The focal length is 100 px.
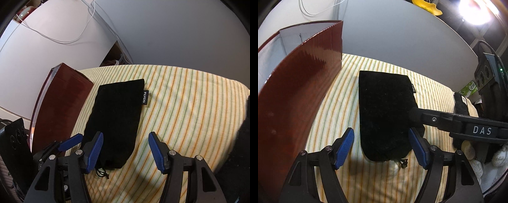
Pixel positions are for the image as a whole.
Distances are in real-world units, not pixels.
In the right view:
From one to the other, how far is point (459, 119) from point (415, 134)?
5.1 centimetres

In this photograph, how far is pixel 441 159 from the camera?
0.182 feet

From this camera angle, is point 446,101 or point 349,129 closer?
point 349,129

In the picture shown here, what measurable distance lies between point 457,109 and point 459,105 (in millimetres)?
20

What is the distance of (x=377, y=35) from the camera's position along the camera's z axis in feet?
1.449

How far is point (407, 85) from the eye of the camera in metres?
0.176

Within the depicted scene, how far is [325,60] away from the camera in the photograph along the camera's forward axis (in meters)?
0.101

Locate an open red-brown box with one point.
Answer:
(297, 93)

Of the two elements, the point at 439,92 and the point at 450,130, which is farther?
the point at 439,92

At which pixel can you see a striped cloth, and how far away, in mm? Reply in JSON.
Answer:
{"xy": [339, 97], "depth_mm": 147}

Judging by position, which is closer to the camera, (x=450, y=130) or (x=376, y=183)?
(x=450, y=130)

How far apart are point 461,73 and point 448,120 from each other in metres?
0.794

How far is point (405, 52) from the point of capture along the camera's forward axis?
51.5 centimetres

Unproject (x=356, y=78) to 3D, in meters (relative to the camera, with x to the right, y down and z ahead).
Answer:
(-0.048, -0.048, 0.174)

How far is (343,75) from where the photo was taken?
0.556ft

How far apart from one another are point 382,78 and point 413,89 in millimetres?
78

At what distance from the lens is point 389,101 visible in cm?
14.6

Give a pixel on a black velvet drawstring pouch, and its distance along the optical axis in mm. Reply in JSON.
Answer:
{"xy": [384, 112], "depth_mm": 132}

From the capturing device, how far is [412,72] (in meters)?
0.233

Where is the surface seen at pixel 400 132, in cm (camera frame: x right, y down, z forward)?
(2.5, 3.7, 12.0)
